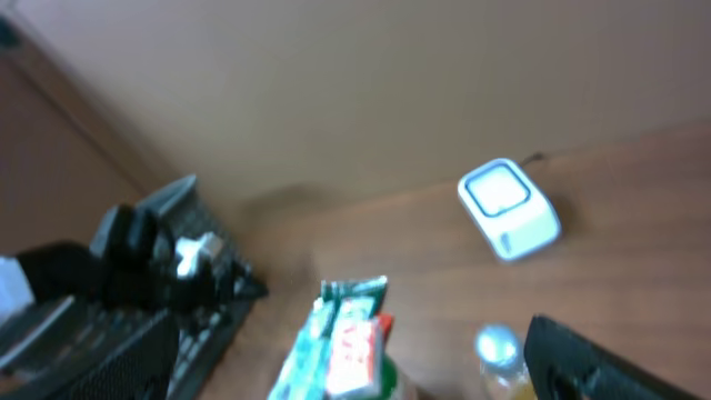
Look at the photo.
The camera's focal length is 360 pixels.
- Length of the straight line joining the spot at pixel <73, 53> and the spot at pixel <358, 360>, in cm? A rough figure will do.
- ~103 cm
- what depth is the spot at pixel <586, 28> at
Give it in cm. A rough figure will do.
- ~48 cm
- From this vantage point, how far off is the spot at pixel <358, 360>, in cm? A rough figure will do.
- ~37 cm
